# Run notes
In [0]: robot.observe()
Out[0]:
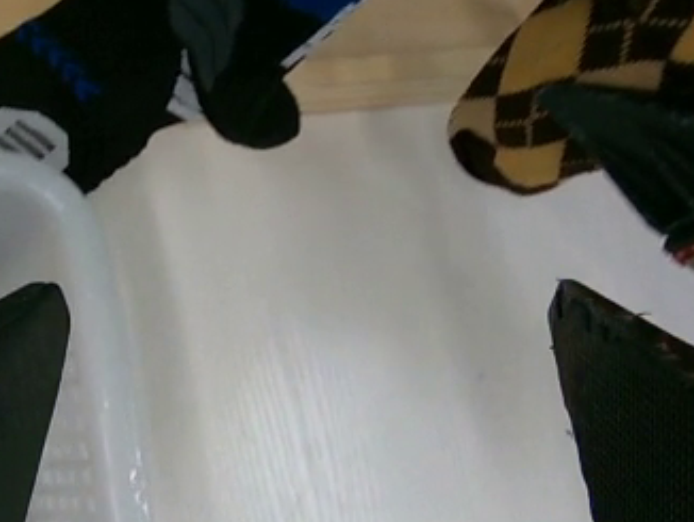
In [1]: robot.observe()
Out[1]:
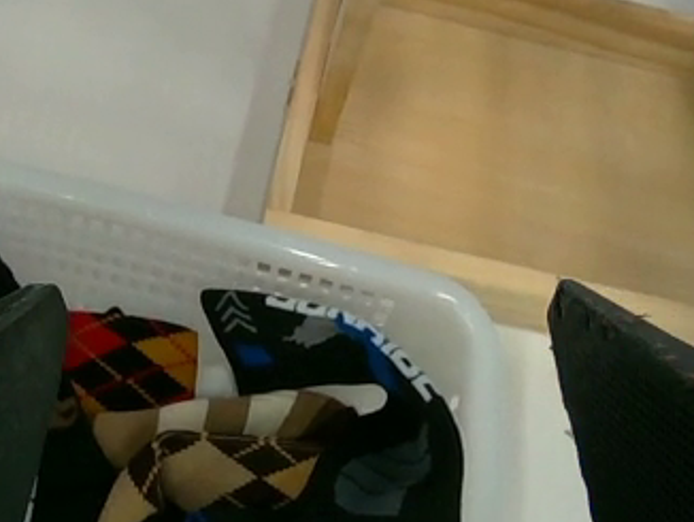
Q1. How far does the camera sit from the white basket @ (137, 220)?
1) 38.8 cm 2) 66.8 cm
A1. 1

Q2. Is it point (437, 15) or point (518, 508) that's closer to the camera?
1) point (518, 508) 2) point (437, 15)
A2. 1

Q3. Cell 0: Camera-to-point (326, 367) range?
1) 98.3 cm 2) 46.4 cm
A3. 2

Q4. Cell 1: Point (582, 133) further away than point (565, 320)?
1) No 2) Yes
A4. 2

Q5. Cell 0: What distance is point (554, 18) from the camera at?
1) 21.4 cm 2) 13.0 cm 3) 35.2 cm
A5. 3

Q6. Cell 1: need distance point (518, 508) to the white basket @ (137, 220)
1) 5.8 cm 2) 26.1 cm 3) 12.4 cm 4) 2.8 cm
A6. 2

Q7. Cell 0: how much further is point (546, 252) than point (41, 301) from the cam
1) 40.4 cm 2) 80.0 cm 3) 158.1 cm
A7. 1

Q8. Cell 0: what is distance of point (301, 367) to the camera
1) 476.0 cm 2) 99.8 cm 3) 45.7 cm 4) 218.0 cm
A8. 3

